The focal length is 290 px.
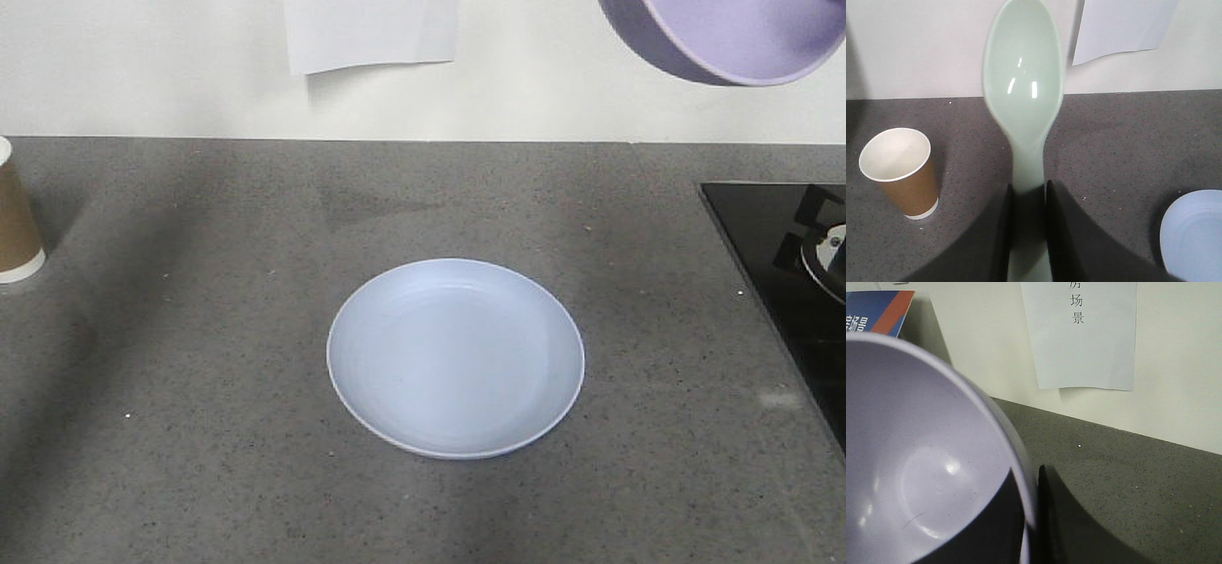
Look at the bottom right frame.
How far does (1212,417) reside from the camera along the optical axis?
532 mm

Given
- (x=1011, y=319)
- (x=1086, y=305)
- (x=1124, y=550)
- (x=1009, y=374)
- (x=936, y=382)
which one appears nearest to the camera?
(x=1124, y=550)

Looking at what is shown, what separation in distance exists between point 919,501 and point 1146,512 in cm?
44.2

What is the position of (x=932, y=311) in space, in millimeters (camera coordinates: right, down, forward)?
(-301, -304, 861)

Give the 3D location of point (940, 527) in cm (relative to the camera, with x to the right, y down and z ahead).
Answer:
(-5.0, 6.1, 15.7)

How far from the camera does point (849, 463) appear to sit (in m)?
0.151

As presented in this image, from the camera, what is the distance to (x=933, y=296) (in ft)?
2.680

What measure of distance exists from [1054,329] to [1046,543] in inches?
21.26

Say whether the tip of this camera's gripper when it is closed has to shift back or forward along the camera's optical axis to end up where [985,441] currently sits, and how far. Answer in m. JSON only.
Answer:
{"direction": "forward", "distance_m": 0.022}

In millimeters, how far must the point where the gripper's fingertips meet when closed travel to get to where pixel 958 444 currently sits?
54

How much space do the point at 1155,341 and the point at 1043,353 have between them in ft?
0.714

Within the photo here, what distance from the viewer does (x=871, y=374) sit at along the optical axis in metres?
0.130

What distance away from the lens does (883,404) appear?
145mm

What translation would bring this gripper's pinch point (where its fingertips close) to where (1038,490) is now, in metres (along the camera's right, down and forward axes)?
(0.002, -0.004, -0.022)

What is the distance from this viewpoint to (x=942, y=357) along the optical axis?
97.0 cm

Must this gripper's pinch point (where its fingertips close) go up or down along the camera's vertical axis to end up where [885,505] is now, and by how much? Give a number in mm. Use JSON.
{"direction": "down", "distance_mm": 20}

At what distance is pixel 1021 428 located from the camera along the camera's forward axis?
2.487 ft

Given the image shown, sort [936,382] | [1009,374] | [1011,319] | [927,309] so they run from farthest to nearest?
[927,309] → [1009,374] → [1011,319] → [936,382]

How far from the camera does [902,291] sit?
2.717 ft

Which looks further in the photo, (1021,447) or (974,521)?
(1021,447)

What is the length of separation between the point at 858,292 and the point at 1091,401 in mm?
889

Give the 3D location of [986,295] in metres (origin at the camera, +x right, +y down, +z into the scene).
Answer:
(-0.113, -0.285, 0.694)

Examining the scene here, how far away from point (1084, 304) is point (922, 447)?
45.7 cm

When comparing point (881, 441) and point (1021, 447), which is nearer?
point (1021, 447)

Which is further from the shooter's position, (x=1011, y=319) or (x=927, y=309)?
(x=927, y=309)

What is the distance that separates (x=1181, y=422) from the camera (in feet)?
1.889

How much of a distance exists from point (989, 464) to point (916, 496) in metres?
0.048
